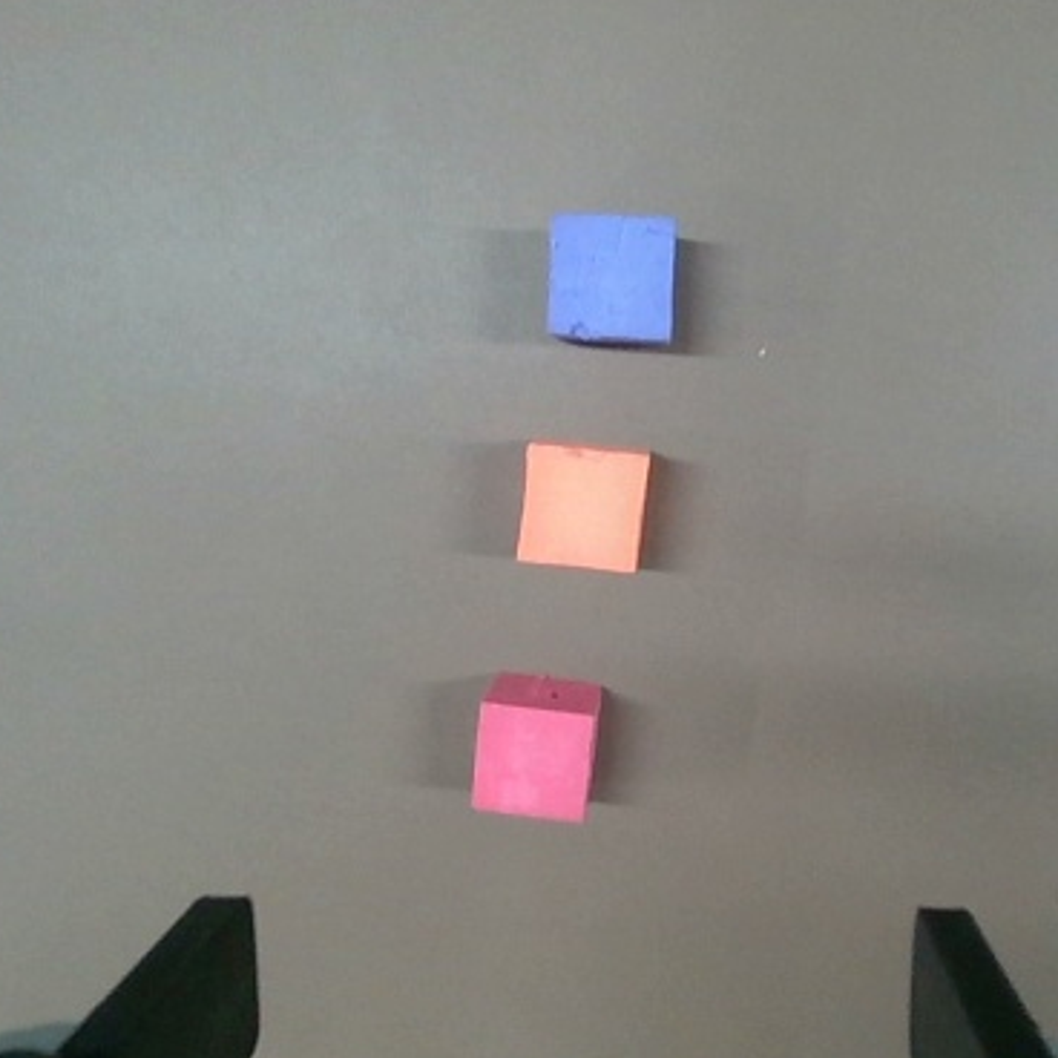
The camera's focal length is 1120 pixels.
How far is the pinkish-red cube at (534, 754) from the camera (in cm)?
60.4
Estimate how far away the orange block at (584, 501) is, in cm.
55.5
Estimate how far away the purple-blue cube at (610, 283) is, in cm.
53.7
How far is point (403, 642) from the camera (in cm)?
63.1
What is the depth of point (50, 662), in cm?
63.4
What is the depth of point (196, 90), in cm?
58.9
